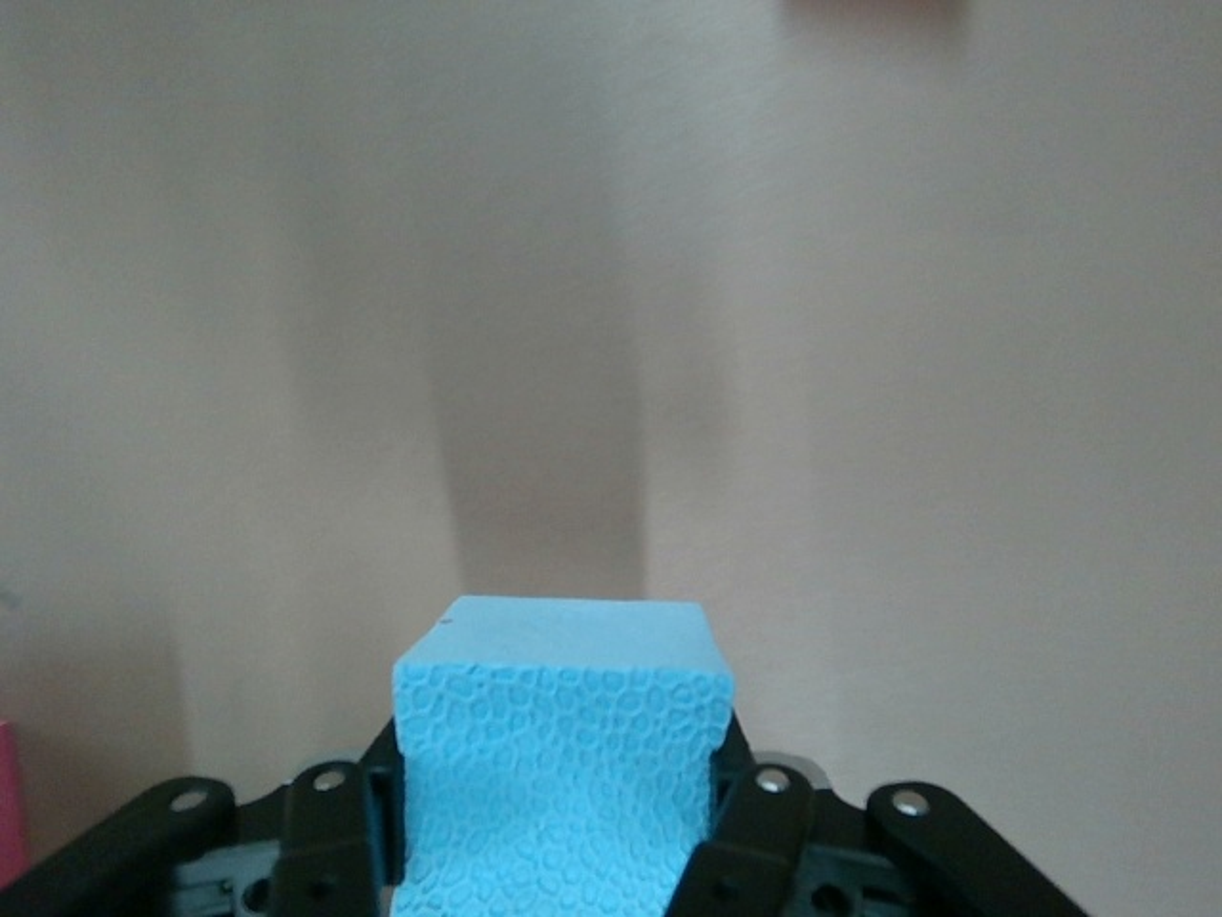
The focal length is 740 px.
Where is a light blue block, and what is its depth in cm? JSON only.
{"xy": [562, 725], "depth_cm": 12.0}
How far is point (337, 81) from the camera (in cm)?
25.3
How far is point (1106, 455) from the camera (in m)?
0.24
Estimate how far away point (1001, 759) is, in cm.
25.3
